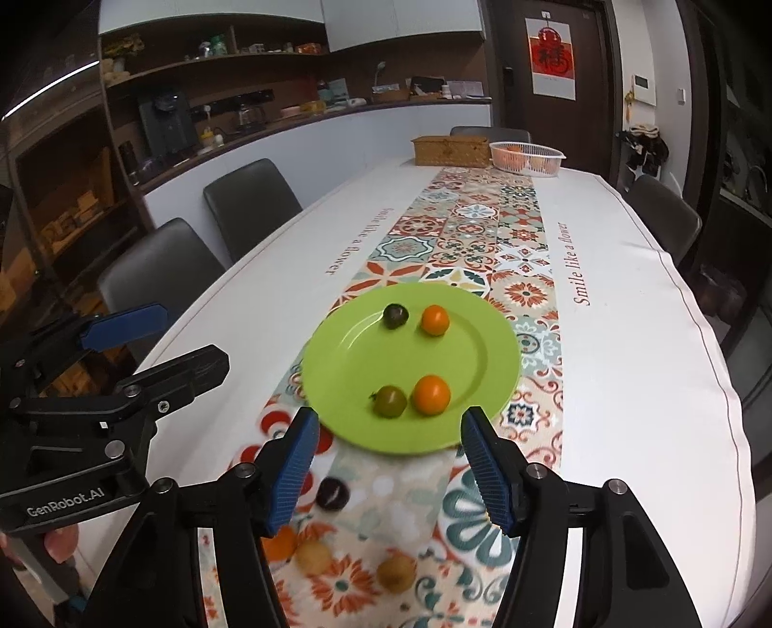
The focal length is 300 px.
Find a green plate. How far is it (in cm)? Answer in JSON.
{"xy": [352, 356], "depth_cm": 31.6}
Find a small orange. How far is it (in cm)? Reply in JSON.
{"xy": [430, 393], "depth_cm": 24.2}
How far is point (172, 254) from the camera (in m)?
0.69
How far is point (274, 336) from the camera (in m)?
0.37
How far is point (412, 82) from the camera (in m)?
1.52
